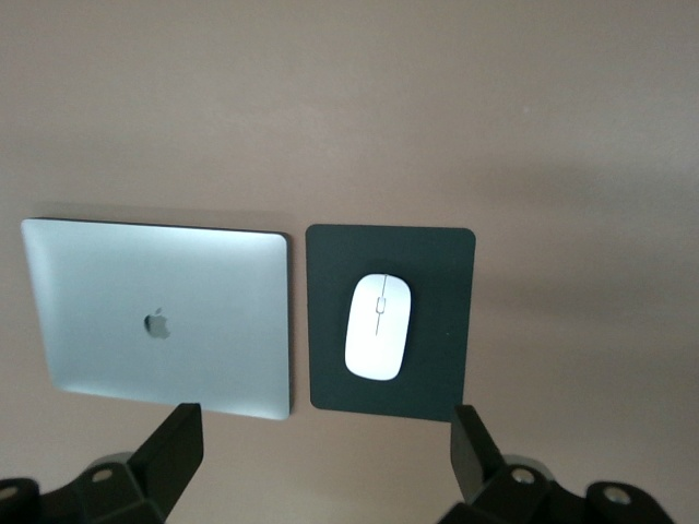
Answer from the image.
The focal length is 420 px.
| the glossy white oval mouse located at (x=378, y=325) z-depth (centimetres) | 41.6 |
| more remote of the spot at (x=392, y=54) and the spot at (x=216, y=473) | spot at (x=216, y=473) |
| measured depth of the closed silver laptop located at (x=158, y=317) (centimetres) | 46.2 |
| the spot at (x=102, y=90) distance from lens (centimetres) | 41.3 |
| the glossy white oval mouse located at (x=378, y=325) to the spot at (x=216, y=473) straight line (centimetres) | 29.1 |
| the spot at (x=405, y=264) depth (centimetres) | 41.2 |
